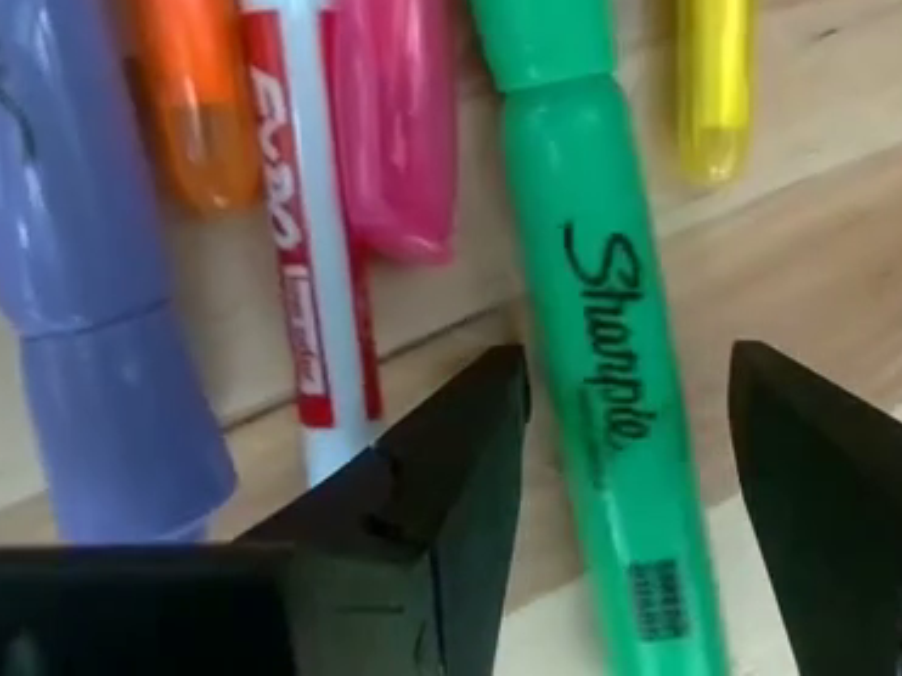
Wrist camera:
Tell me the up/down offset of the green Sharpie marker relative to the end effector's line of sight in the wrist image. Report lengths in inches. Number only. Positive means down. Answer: -0.6
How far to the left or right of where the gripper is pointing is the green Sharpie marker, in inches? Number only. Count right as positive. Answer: -0.3
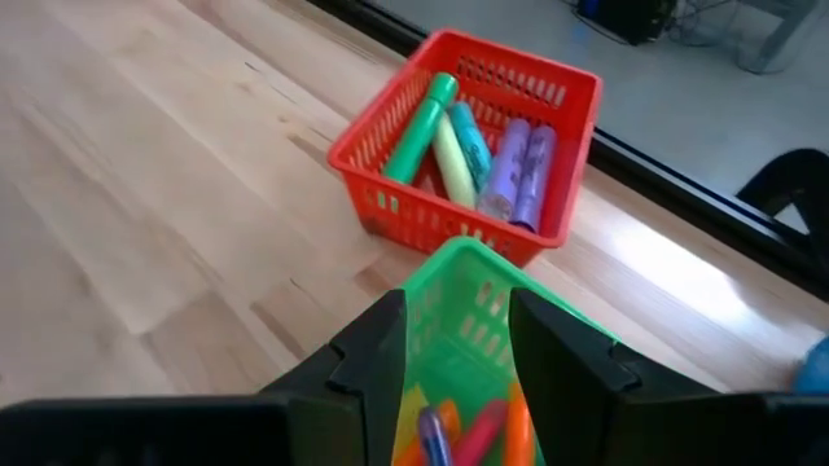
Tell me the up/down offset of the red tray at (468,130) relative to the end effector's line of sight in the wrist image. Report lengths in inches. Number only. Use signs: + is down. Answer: -0.9
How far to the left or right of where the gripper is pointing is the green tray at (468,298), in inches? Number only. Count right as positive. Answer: 0.3
